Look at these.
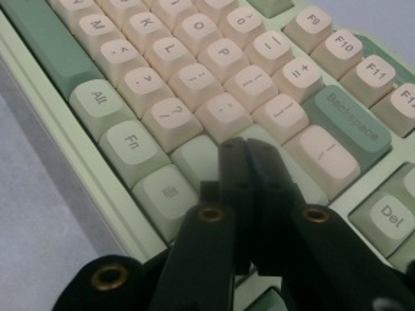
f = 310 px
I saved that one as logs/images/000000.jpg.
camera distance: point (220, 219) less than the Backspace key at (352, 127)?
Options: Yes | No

Yes

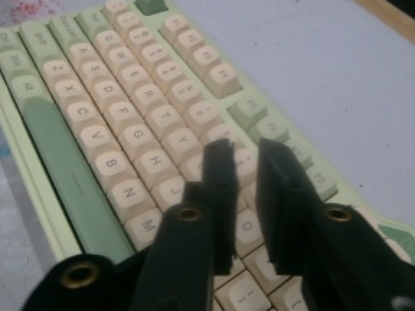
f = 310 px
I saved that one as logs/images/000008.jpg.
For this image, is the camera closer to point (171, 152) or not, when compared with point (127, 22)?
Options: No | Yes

Yes

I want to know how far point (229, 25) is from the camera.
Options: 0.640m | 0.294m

0.294m

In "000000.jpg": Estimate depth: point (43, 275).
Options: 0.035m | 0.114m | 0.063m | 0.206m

0.114m

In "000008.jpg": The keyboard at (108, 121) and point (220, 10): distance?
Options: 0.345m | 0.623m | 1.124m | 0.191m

0.191m

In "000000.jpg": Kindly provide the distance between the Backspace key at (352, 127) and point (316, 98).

0.018m

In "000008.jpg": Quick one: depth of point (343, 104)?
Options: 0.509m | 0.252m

0.252m

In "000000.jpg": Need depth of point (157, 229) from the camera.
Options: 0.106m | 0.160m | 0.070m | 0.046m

0.106m

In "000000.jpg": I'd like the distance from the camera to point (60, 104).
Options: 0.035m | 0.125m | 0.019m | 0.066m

0.125m

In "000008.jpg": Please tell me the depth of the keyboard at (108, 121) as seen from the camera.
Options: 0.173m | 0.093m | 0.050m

0.173m

